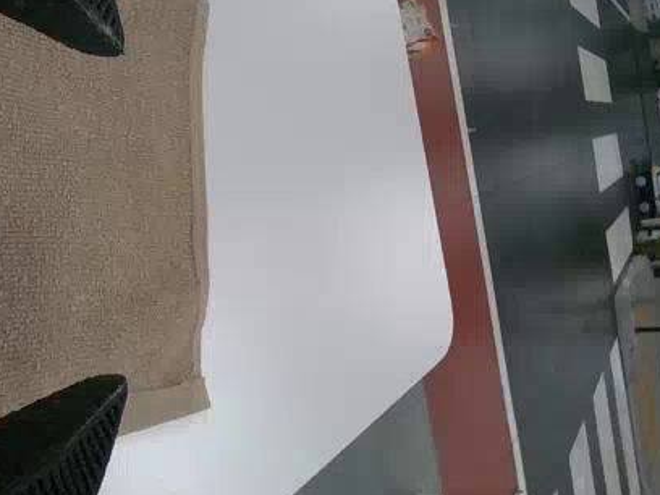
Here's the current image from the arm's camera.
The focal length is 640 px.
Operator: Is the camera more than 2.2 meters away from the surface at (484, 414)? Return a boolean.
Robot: true
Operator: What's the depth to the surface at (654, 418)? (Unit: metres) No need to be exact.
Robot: 7.1 meters
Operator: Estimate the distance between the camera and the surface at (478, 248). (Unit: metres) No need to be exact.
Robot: 3.0 meters
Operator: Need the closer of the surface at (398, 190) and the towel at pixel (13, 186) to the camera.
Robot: the towel at pixel (13, 186)
